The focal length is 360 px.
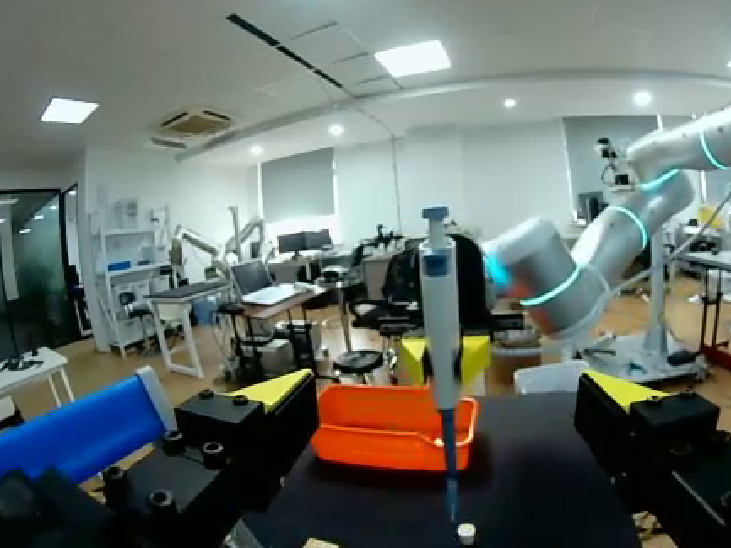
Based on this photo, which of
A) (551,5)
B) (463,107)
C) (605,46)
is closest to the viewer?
(551,5)

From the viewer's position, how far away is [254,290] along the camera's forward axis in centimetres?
241.6

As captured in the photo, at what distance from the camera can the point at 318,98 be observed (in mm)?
3699

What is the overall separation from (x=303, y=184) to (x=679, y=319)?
5.507 meters

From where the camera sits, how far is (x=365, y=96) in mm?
3736

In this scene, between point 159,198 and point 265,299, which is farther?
point 159,198

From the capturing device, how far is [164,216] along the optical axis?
464.6 cm

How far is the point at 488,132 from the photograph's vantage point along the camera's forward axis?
4.692m

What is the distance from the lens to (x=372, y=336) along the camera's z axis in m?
3.539

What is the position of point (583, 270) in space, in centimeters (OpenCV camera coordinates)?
(30.0, 0.0, 43.2)

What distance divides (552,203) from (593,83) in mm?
2032

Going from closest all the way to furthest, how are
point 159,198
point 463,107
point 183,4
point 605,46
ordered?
point 183,4 → point 605,46 → point 463,107 → point 159,198

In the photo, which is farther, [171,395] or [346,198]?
[346,198]

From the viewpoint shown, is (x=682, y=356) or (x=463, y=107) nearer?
(x=682, y=356)

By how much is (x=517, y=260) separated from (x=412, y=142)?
198.12 inches

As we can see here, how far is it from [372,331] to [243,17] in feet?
9.955

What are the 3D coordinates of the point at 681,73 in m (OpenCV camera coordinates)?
(3.266, -2.161, 2.240)

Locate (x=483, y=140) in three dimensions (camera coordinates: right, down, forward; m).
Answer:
(1.668, -1.941, 4.735)

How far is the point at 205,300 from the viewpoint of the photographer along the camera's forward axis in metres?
4.833

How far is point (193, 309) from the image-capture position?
15.763 feet

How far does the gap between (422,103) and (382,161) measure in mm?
1495

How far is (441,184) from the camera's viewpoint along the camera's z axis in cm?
502.0

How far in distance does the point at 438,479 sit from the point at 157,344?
450.4cm
